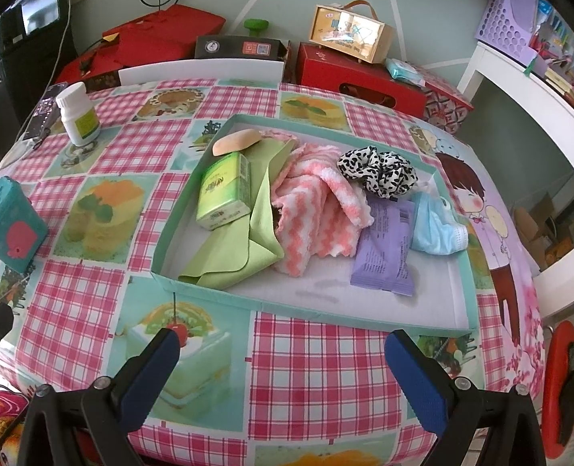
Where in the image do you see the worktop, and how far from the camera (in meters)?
(315,377), 0.159 meters

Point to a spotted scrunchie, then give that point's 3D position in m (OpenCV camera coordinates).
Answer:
(375, 171), at (0.083, -0.059, 0.218)

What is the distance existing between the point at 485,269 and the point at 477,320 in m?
0.093

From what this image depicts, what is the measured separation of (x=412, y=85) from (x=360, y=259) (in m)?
0.589

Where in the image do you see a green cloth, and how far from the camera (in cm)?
[235, 253], 18.3 cm

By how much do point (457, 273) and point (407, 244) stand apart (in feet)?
0.274

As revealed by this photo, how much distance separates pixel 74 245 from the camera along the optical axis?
19.0 cm

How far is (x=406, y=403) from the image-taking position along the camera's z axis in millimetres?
150

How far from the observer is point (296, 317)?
181 millimetres

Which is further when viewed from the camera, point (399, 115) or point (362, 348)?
point (399, 115)

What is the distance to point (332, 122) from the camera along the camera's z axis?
36.3 centimetres

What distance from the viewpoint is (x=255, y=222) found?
196mm

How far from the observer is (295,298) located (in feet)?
0.633

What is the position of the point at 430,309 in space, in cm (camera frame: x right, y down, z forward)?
(14.1, 7.1, 20.3)

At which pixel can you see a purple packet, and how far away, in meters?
(383, 248), 0.212 meters

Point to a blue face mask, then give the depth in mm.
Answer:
[435, 232], 226 mm

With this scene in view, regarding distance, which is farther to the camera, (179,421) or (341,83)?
(341,83)

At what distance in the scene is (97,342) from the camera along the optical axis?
143 mm

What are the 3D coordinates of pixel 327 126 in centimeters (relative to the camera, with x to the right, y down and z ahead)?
(6.2, -16.4, 35.1)

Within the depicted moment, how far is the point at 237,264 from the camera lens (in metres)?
0.179

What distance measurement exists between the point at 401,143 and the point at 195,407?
44.8 cm

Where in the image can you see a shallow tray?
(211, 292)

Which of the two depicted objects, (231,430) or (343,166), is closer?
(231,430)
